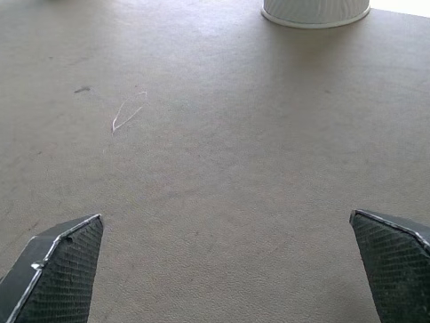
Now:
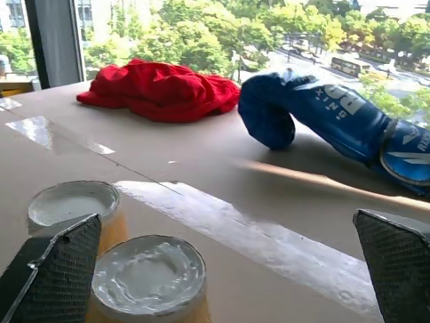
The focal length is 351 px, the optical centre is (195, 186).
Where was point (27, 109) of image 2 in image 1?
out of view
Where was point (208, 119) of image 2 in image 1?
out of view
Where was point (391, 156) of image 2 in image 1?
out of view
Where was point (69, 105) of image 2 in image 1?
out of view
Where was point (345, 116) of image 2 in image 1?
out of view
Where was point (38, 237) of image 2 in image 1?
on the gripper
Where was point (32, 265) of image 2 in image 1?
on the gripper
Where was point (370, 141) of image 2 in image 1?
out of view
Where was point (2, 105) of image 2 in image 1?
out of view
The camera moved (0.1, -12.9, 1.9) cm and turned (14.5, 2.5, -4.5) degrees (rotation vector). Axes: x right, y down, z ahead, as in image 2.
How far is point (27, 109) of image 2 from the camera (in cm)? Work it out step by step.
Same point in image 1: out of view, so can't triangulate
Estimated depth ≈ 60.1 cm
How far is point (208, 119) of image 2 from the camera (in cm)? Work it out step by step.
Same point in image 1: out of view, so can't triangulate
Estimated depth ≈ 55.6 cm
